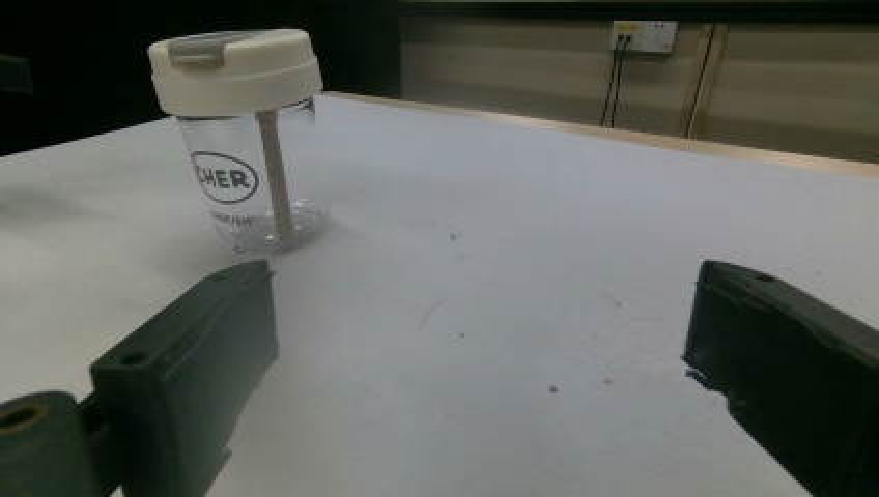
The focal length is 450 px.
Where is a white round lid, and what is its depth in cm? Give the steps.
Pixel: (231, 73)
Edges: (154, 81), (315, 65)
Apparent span = sqrt((315 - 154)**2 + (81 - 65)**2) = 162 px
Real span ~ 7.7 cm
Distance from the camera = focal length * real span / apparent span = 450 * 7.7 / 162 = 21.4 cm
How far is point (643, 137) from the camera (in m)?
0.461
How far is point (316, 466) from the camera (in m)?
0.152
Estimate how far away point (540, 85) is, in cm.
150.2
